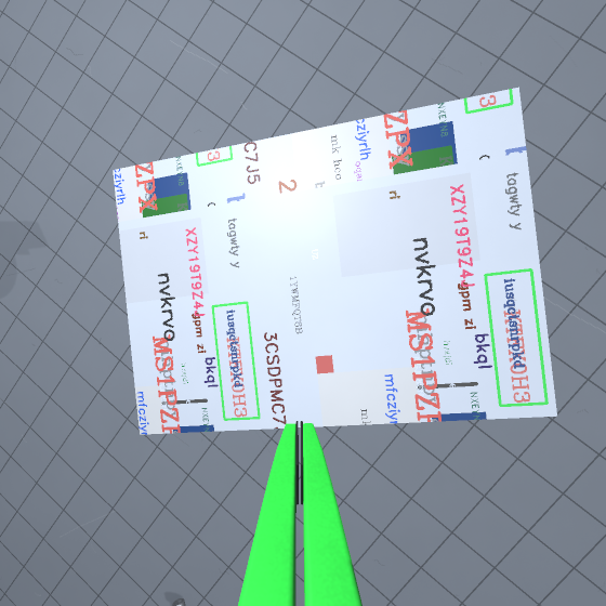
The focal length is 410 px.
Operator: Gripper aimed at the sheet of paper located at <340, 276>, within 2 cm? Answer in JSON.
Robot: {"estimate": false}
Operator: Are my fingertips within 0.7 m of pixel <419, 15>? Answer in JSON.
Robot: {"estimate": true}
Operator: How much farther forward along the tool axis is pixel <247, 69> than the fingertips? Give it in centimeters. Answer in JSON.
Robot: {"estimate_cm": 26.4}
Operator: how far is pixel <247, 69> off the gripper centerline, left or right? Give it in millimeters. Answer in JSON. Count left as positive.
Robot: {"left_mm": 37}
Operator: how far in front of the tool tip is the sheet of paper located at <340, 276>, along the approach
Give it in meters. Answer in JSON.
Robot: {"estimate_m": 0.177}
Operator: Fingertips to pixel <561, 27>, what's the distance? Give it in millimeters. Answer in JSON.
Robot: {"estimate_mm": 301}
